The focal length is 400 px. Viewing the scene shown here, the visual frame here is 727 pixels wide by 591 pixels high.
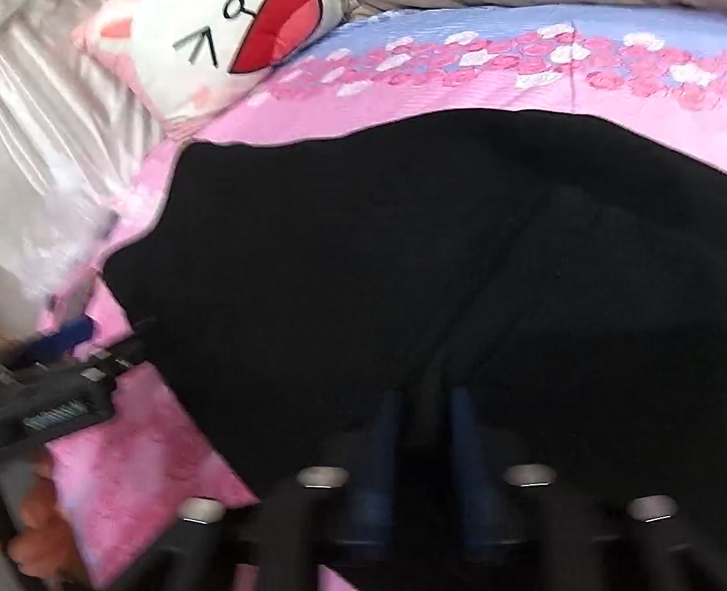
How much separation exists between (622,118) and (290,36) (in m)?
0.533

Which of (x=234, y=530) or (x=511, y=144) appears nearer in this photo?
(x=234, y=530)

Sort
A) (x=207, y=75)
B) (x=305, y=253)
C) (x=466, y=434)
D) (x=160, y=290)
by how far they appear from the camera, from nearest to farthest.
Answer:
(x=466, y=434) → (x=305, y=253) → (x=160, y=290) → (x=207, y=75)

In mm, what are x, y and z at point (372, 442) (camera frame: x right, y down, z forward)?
(2, 36, 94)

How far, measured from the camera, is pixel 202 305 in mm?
222

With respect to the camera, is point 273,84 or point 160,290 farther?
point 273,84

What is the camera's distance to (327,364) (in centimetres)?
16.0

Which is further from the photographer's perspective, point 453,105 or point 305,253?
point 453,105

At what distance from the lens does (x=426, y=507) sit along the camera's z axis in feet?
0.360

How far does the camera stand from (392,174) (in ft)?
0.665

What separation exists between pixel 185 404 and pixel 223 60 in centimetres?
52.9

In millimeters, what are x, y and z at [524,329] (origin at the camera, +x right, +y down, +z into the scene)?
(55, 12, 131)

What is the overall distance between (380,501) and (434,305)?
3.51 inches

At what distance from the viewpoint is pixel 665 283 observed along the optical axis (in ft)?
0.369

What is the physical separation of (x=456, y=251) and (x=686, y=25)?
13.13 inches

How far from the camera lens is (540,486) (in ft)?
0.228

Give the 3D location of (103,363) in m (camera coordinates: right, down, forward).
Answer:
(-0.113, 0.028, 0.146)

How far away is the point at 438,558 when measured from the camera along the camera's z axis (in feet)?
0.324

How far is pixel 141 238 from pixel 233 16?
1.273 ft

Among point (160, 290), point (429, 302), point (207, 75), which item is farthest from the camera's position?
point (207, 75)

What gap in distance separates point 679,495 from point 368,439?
9.0 cm

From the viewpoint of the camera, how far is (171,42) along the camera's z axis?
1.540 ft

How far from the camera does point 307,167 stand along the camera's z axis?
24.4 centimetres
